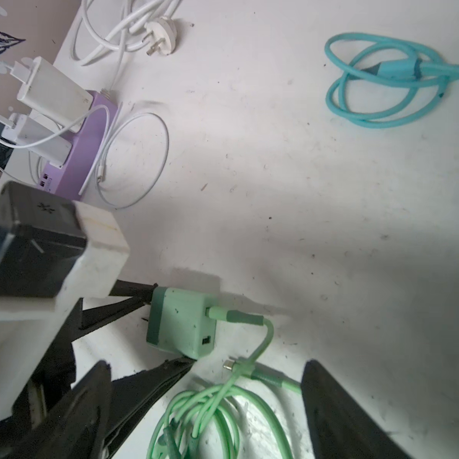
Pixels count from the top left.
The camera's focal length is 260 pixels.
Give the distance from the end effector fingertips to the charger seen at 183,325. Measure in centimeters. 8.5cm.
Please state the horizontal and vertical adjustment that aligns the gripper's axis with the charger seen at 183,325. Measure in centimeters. Left: 1.5cm / down: 5.0cm.
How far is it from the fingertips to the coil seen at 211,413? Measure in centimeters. 10.1cm.
